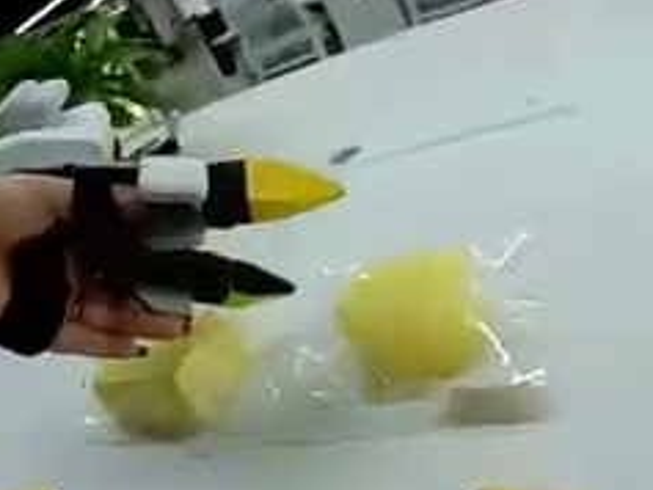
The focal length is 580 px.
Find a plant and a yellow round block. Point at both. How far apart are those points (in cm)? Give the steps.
Plant: pixel (106, 64), depth ≈ 84.1 cm
Yellow round block: pixel (411, 317), depth ≈ 28.2 cm
Gap in the image plane ≈ 44.8 cm
Depth gap = 84.1 - 28.2 = 55.9 cm
Straight-line distance = √(gap in the image plane² + depth gap²) = √(44.8² + 55.9²) = 71.6 cm
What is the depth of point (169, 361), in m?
0.35
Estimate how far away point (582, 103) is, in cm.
46.5
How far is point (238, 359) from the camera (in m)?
0.38
